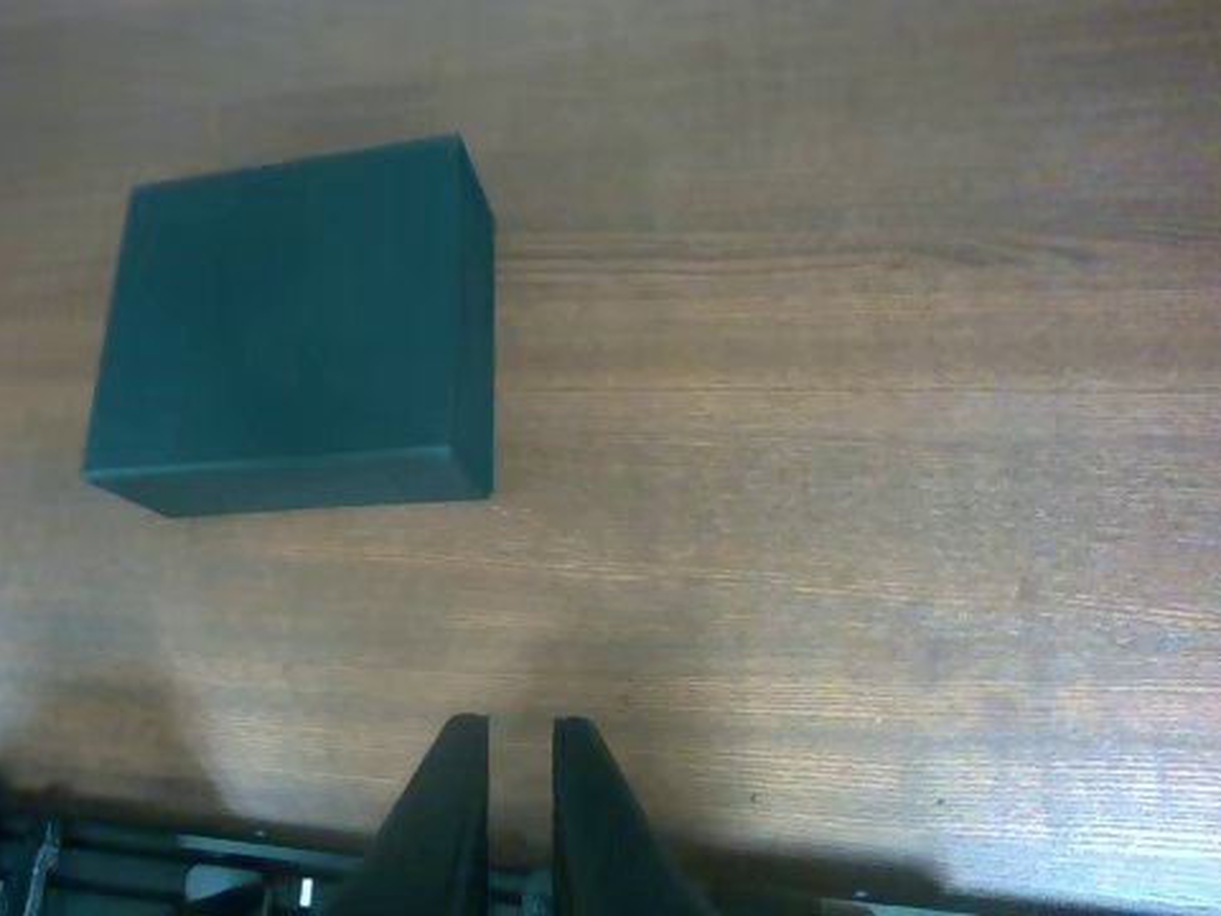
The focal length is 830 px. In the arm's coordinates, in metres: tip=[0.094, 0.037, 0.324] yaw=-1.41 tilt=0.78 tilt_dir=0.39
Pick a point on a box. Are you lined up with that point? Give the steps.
Box: pixel (298, 344)
Where the gripper would land, going straight down: (665, 740)
Error right in the image ≈ -0.175 m
Error up in the image ≈ 0.191 m
Image right, in the arm's axes = (cos(yaw), sin(yaw)) = (cos(-1.41), sin(-1.41)) = (0.160, -0.987)
Image up, in the arm's axes = (-sin(yaw), cos(yaw)) = (0.987, 0.160)
Move = error right * image right + error up * image up = -0.175 * (0.160, -0.987) + 0.191 * (0.987, 0.160) = (0.161, 0.203) m
New position = tip + move = (0.094, 0.037) + (0.161, 0.203) = (0.255, 0.240) m
Distance to move = sqrt(0.161^2 + 0.203^2) = 0.259 m
Lined up (within 0.02 m)? 0.259 >= 0.02, so no
